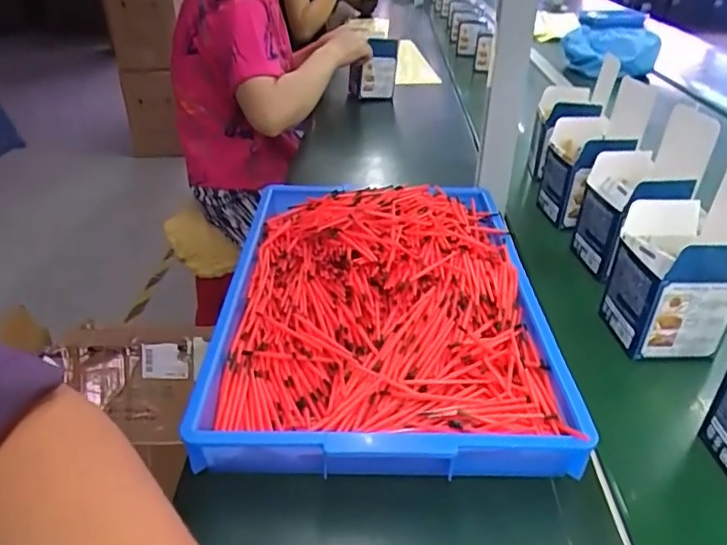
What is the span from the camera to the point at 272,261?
1.989ft

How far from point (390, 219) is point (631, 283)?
0.799ft

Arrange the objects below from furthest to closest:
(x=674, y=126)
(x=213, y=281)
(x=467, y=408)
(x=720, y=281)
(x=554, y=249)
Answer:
(x=213, y=281) > (x=554, y=249) > (x=674, y=126) > (x=720, y=281) > (x=467, y=408)

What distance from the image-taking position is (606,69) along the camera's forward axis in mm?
834

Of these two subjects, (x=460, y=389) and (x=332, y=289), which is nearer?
(x=460, y=389)

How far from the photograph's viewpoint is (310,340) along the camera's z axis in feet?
1.620

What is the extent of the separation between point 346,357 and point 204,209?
0.860 meters

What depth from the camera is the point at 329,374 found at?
1.558ft

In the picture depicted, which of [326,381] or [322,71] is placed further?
[322,71]

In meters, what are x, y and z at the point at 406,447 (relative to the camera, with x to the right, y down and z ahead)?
(0.029, 0.118, 0.386)

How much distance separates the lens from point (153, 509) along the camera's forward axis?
274mm

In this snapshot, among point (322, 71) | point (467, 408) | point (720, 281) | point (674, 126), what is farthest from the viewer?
point (322, 71)

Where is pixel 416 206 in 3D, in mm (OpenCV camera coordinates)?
(60, -75, 646)

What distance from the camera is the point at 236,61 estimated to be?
3.043 feet

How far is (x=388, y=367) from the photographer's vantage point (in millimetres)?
473

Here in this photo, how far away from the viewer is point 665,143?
0.655m

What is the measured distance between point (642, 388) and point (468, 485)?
0.284 metres

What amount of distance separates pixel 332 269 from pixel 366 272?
3.8 centimetres

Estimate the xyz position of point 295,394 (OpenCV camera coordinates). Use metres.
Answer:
(-0.055, 0.099, 0.463)

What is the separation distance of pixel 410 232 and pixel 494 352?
172 millimetres

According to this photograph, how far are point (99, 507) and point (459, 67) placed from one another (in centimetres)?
165.1

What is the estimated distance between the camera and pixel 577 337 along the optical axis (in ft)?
2.178

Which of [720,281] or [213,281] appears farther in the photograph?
[213,281]
